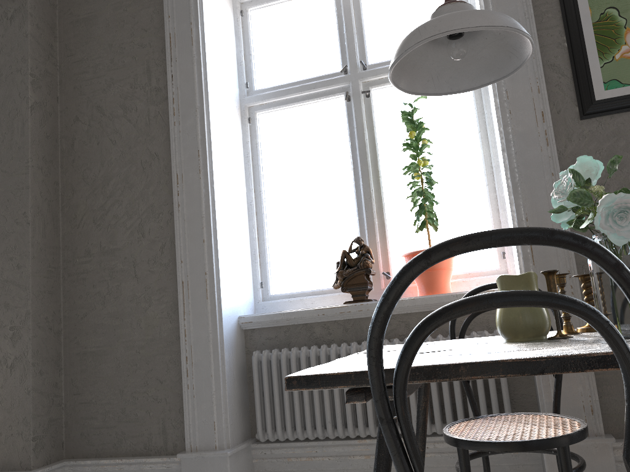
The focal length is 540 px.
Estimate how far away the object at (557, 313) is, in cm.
134.7
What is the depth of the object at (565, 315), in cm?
145.5
